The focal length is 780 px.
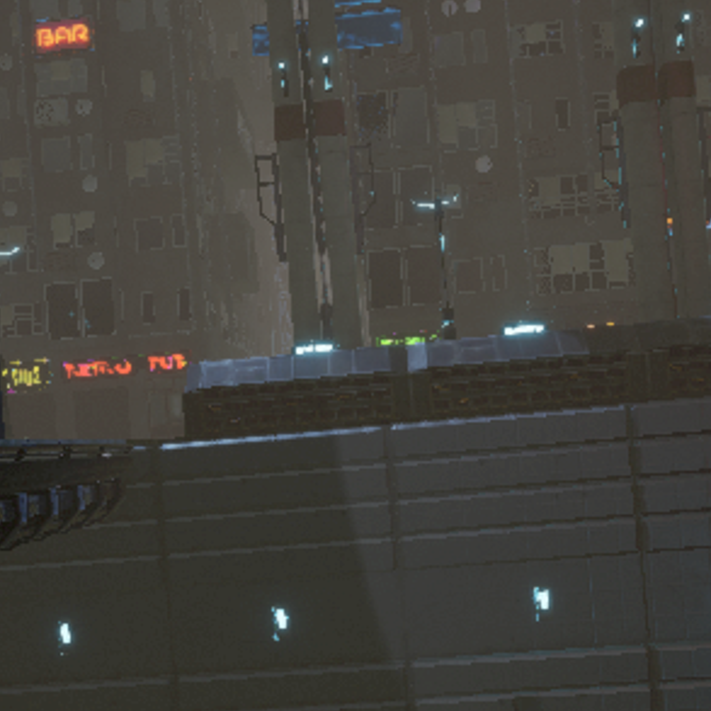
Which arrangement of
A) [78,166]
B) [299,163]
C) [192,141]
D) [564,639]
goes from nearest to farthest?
[564,639] < [299,163] < [78,166] < [192,141]

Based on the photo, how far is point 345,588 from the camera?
1932 cm

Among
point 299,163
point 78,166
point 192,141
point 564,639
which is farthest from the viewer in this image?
point 192,141

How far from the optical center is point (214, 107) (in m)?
35.3

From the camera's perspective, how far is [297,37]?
25.8 meters

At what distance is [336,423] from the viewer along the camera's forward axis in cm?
2091

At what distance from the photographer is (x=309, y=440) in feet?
64.1

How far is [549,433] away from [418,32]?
18.3 meters

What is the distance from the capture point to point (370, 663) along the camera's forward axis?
62.8 ft

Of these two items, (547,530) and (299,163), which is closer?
(547,530)

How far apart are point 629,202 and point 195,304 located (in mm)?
16645

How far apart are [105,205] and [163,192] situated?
2569 millimetres

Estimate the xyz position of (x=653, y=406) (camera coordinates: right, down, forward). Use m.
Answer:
(7.34, 1.35, 19.37)

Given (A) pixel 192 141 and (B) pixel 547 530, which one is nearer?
(B) pixel 547 530

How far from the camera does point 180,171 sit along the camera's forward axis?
31.9 meters

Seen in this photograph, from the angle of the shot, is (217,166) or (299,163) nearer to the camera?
(299,163)

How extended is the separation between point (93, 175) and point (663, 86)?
2049cm

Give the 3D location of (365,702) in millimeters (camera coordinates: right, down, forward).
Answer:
(235, 8867, 18937)

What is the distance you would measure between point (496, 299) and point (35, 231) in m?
18.1

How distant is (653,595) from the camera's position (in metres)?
19.0

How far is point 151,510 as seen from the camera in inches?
768

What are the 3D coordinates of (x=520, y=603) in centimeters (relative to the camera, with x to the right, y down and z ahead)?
(414, 629, 1913)

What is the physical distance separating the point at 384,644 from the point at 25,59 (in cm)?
2634
